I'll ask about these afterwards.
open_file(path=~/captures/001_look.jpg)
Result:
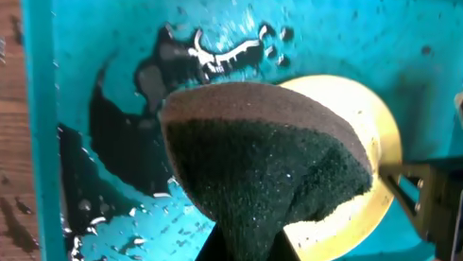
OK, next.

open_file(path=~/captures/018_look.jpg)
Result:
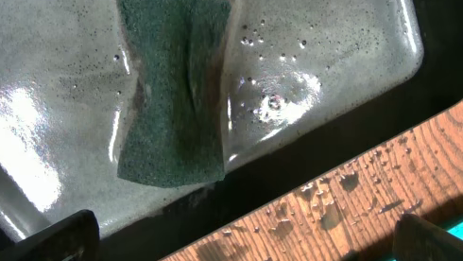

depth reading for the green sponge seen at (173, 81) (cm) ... 13.3
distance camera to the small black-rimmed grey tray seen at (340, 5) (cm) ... 16.0
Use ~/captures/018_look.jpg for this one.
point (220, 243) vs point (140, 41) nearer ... point (140, 41)
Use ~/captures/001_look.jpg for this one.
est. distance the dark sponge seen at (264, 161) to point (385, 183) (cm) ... 26.7
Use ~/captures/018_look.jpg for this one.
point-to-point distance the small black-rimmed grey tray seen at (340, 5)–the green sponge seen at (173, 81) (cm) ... 9.9
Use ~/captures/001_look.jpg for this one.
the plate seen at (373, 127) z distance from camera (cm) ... 28.6
